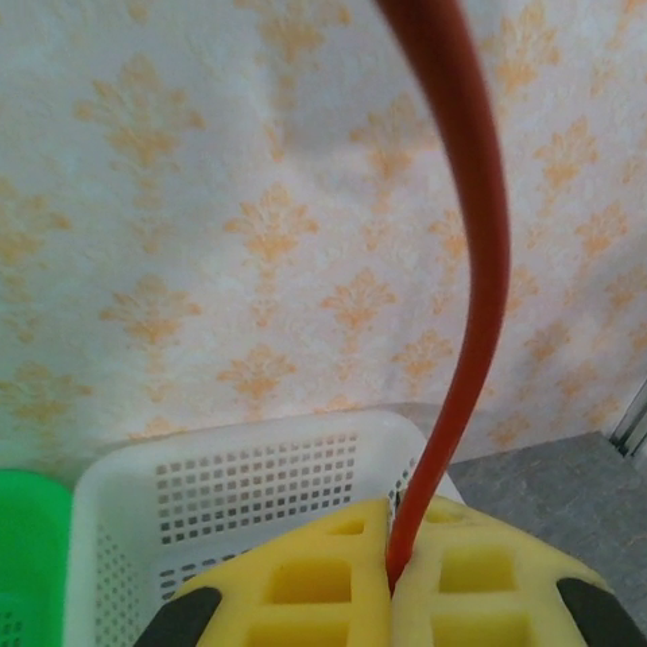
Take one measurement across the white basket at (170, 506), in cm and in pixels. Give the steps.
True size ≈ 24.1 cm
Opposite edges: (68, 580), (364, 411)
Apparent size = √((364 − 68)² + (580 − 411)²) = 341 px
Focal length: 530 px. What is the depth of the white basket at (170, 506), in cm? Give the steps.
Distance = focal length × true size ÷ apparent size = 530 × 24.1 ÷ 341 = 37.5 cm
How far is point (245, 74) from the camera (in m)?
0.275
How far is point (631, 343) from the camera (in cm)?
58.8
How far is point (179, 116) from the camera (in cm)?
27.6
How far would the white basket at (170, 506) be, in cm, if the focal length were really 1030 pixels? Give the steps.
Distance = focal length × true size ÷ apparent size = 1030 × 24.1 ÷ 341 = 72.8 cm
